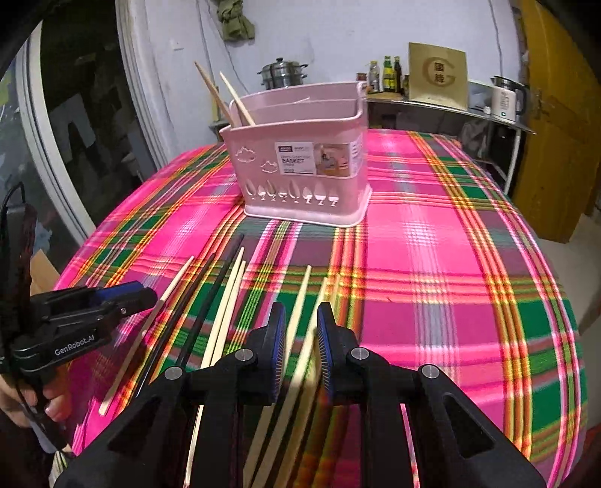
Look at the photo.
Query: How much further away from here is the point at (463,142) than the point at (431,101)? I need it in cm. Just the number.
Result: 24.9
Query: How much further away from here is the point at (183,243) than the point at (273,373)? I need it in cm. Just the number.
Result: 18.5
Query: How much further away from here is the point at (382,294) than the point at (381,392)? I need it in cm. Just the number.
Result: 10.9
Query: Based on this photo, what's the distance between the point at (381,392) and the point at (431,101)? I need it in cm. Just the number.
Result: 120.3
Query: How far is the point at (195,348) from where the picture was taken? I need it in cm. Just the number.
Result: 15.6
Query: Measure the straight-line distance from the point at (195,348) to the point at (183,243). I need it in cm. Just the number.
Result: 14.5
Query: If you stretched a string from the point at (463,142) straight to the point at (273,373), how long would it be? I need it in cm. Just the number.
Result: 156.7
